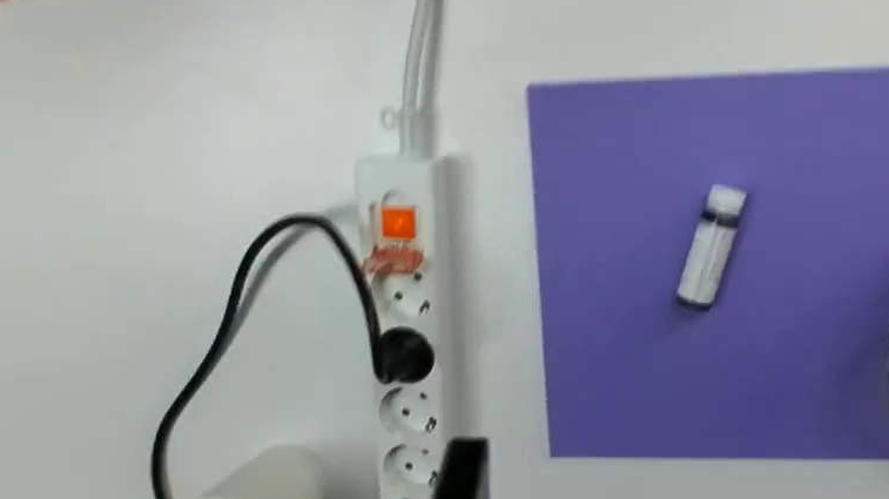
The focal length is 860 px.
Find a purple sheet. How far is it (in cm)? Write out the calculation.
Pixel: (830, 242)
Edge pixels: (803, 72), (820, 458)
Apparent span = √((820 − 803)² + (458 − 72)²) = 386 px
Real span ≈ 25.6 cm
Depth = focal length × real span ÷ apparent span = 860 × 25.6 ÷ 386 = 57.0 cm
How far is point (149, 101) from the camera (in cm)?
55.8
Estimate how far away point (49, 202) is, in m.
0.588
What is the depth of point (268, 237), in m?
0.548
